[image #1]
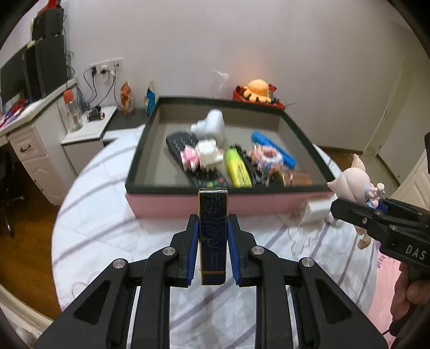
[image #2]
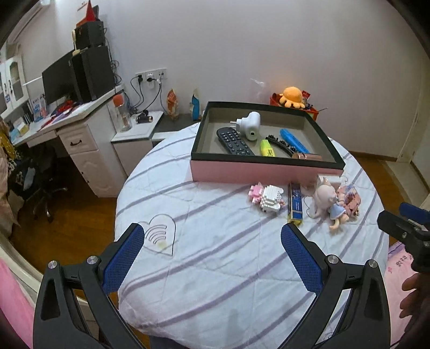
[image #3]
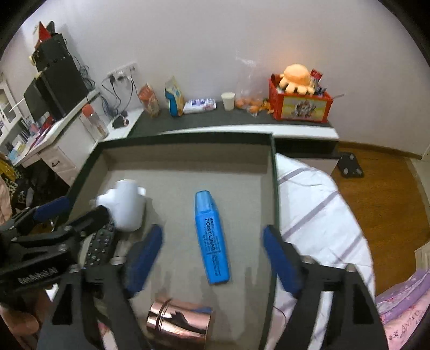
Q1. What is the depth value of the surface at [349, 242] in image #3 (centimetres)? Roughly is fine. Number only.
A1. 14

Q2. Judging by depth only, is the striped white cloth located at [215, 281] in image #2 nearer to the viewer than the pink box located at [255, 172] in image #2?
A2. yes

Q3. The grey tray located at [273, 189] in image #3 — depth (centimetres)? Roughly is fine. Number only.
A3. 16

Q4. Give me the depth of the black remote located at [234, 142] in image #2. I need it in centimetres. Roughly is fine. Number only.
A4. 34

